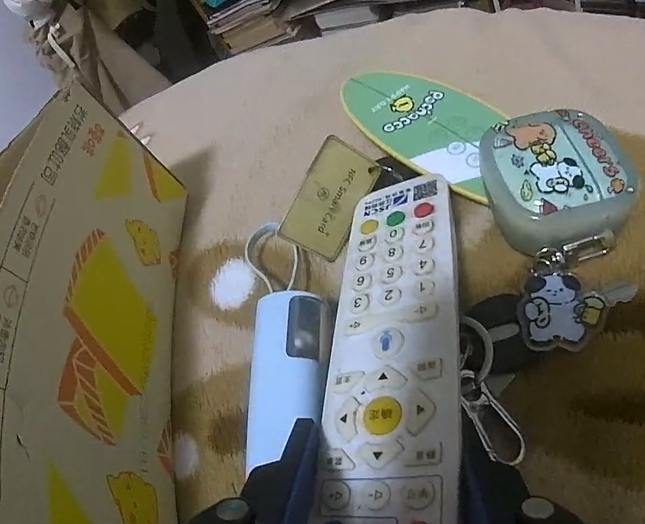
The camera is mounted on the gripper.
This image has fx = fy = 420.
Depth of the point at (227,511) from the viewer? Roughly is fine. Answer in a sentence.
From where the picture was taken, the point at (227,511) is about 73 mm away.

The slim white remote near (391,375) is how far from the point at (424,517)? Roughly is fine. Answer in a sentence.
From the point at (424,517) to the slim white remote near (391,375) it is 40 mm.

Looking at this photo, what's the depth of the slim white remote near (391,375)? Roughly is fine. Answer in a sentence.
Relative to the camera, the slim white remote near (391,375) sits at a depth of 111 mm.

which one closer to camera, the point at (72,120) or the point at (424,517)? Answer in a sentence.
In this photo, of the point at (72,120) and the point at (424,517), the one closer to the camera is the point at (424,517).

What's the distance to the point at (91,192) from the camera position? Roughly is fine. Answer in a sentence.
From the viewpoint of this photo, the point at (91,192) is 175 mm away.

Say how far the point at (227,511) is from the point at (72,120). Roughly is fine. Answer in a sentence.
The estimated distance from the point at (72,120) to the point at (227,511) is 188 mm.

